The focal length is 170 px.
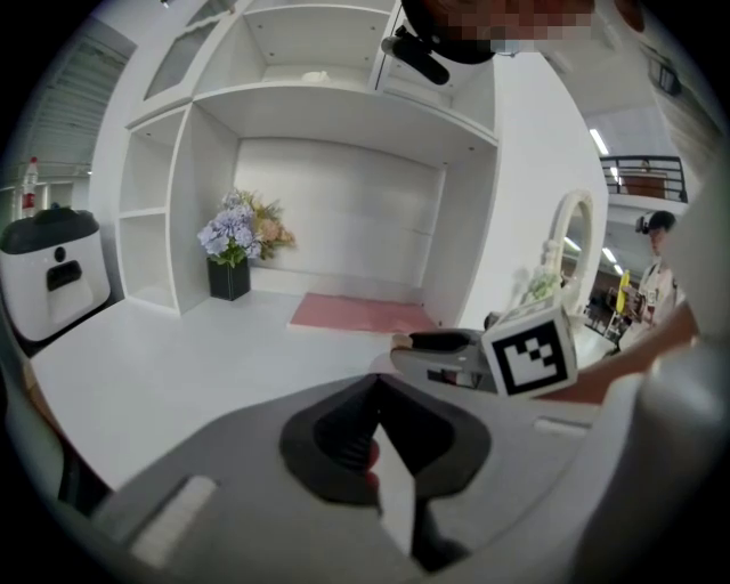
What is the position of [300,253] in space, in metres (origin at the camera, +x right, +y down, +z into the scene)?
(-0.215, -0.117, 0.519)

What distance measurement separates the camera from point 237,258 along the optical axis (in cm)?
35.4

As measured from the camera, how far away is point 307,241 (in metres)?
0.509

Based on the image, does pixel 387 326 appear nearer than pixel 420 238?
Yes

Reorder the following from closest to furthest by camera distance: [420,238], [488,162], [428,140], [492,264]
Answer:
[488,162] < [428,140] < [492,264] < [420,238]

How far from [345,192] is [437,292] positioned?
41.5 centimetres

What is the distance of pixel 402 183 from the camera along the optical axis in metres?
0.486

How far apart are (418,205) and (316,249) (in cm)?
35.7

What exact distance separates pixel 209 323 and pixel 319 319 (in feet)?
0.852

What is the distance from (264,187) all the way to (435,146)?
50.3cm

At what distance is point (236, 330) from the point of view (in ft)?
1.016

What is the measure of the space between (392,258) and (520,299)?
68.5 centimetres

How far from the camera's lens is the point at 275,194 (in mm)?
448

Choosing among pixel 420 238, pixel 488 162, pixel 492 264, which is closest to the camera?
pixel 488 162

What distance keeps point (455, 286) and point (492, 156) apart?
33.2 centimetres

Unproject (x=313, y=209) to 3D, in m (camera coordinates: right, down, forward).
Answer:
(-0.168, -0.248, 0.481)

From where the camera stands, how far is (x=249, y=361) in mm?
247

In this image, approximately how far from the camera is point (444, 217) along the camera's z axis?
48.8 centimetres

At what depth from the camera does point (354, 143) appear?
0.413 m

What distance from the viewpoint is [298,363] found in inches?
10.77

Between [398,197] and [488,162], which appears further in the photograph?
[398,197]

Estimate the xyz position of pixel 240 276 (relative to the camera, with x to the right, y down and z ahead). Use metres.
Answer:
(-0.375, -0.041, 0.434)

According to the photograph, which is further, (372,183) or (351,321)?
(372,183)
